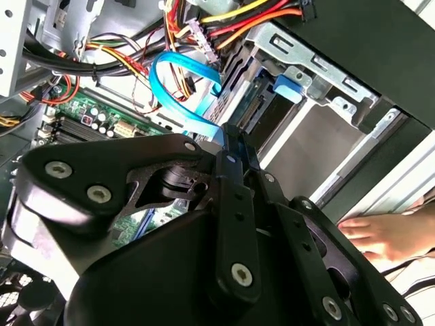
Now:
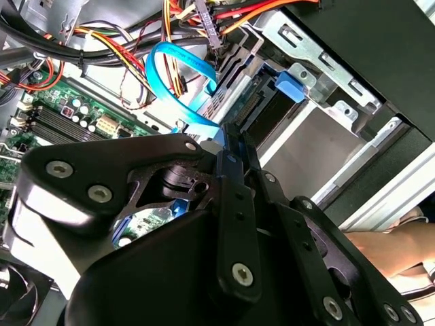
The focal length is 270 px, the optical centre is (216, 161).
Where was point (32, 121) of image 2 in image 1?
[56, 131]
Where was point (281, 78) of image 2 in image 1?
[278, 81]
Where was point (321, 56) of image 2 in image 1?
[313, 59]
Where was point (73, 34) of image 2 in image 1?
[85, 50]
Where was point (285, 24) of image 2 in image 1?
[275, 34]
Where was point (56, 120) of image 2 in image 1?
[77, 129]
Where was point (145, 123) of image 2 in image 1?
[159, 124]
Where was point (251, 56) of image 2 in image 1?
[251, 57]
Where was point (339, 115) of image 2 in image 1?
[338, 110]
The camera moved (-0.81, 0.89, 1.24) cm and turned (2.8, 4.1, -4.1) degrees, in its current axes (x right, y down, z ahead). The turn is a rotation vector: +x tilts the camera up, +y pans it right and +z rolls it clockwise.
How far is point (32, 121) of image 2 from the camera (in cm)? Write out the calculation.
Match in image 1: (56, 131)
Lens distortion: small
With the camera's turn undone = (56, 131) rotated by (-2.8, -4.1, 4.1) degrees = (32, 131)
Parallax in y = 131 − 121 = 10 px
Pixels from centre = 131 − 161 = -30 px
Depth = (focal length × move down − pixels from centre × move ahead) / parallax = (270 × 0.89 − (-30) × 1.24) / 10 = (240.3 − (-37.2)) / 10 = 277.5 / 10 = 27.8 cm
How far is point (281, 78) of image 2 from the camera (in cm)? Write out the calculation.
Match in image 1: (278, 81)
Lens distortion: small
With the camera's turn undone = (278, 81) rotated by (-2.8, -4.1, 4.1) degrees = (262, 100)
Parallax in y = 100 − 78 = 22 px
Pixels from centre = 100 − 161 = -61 px
Depth = (focal length × move down − pixels from centre × move ahead) / parallax = (270 × 0.89 − (-61) × 1.24) / 22 = (240.3 − (-75.64)) / 22 = 315.94 / 22 = 14.4 cm
